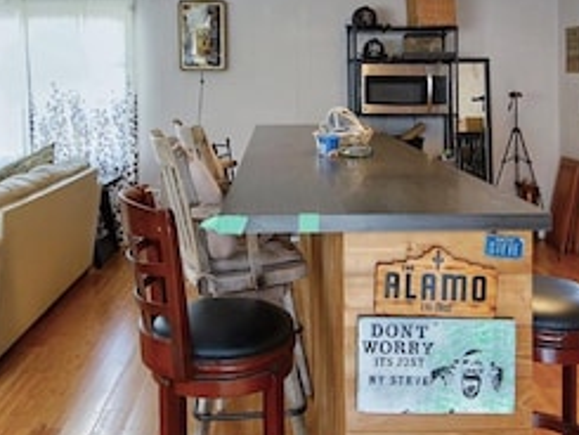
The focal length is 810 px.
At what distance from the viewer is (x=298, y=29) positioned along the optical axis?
637 centimetres

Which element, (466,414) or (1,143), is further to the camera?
(1,143)

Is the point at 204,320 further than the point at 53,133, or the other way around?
the point at 53,133

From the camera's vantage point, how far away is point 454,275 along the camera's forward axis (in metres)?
1.74

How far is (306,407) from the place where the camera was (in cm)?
277

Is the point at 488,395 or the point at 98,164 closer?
the point at 488,395

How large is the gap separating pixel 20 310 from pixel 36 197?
0.56m

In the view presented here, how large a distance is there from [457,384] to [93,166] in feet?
15.3

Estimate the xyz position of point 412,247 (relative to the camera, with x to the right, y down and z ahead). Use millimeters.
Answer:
(264, 62, 1737)

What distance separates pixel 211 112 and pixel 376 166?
4.02 metres

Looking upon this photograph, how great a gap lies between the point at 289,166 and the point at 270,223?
3.16 ft

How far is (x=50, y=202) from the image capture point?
432 cm

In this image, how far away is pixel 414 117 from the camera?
6.36 m

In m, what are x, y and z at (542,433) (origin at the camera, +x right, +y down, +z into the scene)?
(0.92, 0.78, 2.95)

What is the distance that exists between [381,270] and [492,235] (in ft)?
0.82

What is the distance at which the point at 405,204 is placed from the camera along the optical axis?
5.90 ft

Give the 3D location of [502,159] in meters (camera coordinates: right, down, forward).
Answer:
(1.74, -0.48, 6.57)

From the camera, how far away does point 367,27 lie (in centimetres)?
615

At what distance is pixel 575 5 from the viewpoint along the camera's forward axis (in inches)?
237

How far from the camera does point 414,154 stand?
2.98m

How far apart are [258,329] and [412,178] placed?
0.65 metres
